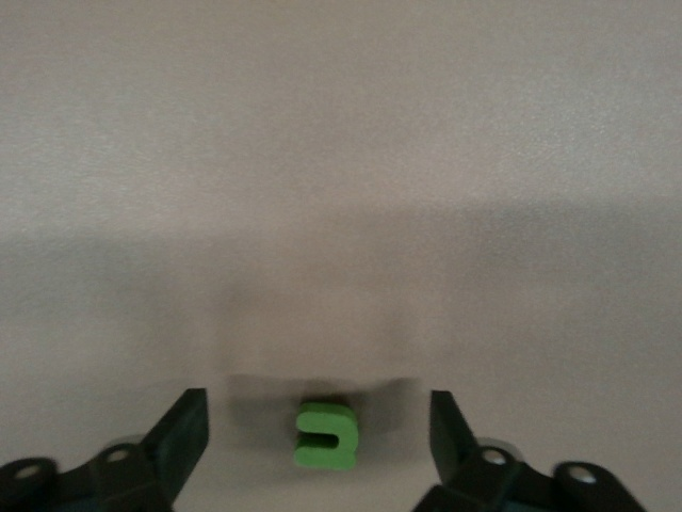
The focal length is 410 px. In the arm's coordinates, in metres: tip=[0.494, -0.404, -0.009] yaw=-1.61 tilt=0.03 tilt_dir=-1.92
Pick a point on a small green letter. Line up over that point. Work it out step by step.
Small green letter: pixel (327, 426)
Spot straight below the gripper: (318, 416)
Gap right in the picture ≈ 0.004 m
Gap up in the picture ≈ 0.000 m
Picture right, in the arm's axes = (cos(yaw), sin(yaw)) = (cos(-1.61), sin(-1.61)) = (-0.039, -0.999)
Picture up, in the arm's axes = (-sin(yaw), cos(yaw)) = (0.999, -0.039)
Move = gap right * picture right + gap up * picture up = 0.004 * (-0.039, -0.999) + 0.000 * (0.999, -0.039) = (0.000, -0.004) m
Goal = tip + move = (0.494, -0.404) + (0.000, -0.004) = (0.494, -0.408) m
Distance to move = sqrt(0.000^2 + (-0.004)^2) = 0.004 m
Already lined up (within 0.02 m)? 0.004 < 0.02, so yes
